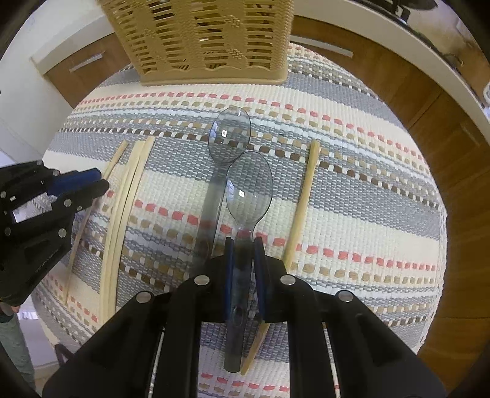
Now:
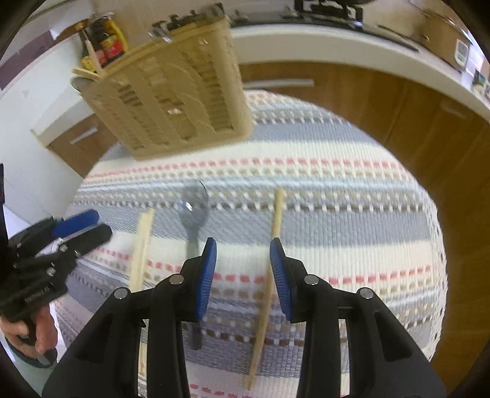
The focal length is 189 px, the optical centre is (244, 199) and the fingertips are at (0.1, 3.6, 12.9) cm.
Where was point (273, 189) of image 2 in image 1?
[306, 141]
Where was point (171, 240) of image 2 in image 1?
[171, 176]
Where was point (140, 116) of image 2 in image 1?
[165, 30]
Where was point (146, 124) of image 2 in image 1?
[169, 41]
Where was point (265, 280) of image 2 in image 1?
[285, 243]
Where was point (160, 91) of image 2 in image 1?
[199, 15]
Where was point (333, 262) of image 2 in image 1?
[359, 237]
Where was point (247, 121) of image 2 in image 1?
[284, 65]
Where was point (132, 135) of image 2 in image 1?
[146, 54]
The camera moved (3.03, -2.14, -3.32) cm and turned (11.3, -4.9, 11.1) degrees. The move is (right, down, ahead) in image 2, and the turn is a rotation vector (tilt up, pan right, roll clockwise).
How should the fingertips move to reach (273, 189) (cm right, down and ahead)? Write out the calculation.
In image 1: (306, 141)
Lens distortion: too large to triangulate
Estimated depth ~ 19.0 cm
Right of the camera = (x - centre x) * depth / focal length = (273 - 244) * 19.0 / 189 = 2.9 cm
Down from the camera = (y - centre y) * depth / focal length = (189 - 199) * 19.0 / 189 = -1.0 cm
Offset = (right, down, depth) - fingertips = (2.9, -1.0, 19.0) - (0.1, 3.6, 12.9) = (2.8, -4.6, 6.1) cm
Between the fingers? no
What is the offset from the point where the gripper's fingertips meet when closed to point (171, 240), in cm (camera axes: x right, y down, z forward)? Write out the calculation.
In image 1: (171, 176)
Lens distortion: too large to triangulate
Estimated depth ~ 18.5 cm
Right of the camera ~ -7.7 cm
Down from the camera ~ 4.3 cm
Offset = (right, down, depth) - fingertips = (-7.7, 4.3, 18.5) - (0.1, 3.6, 12.9) = (-7.8, 0.7, 5.6) cm
Between the fingers? no
